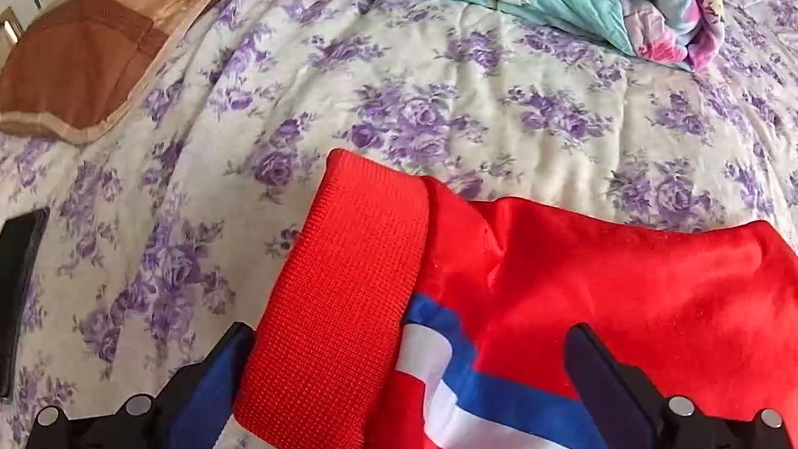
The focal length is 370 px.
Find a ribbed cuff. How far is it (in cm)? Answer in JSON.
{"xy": [323, 358], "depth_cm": 10.1}
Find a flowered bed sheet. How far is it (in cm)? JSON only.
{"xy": [175, 223], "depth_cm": 16.3}
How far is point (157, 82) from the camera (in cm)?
23.4
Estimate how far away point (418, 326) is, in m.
0.11
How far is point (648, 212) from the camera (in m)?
0.17
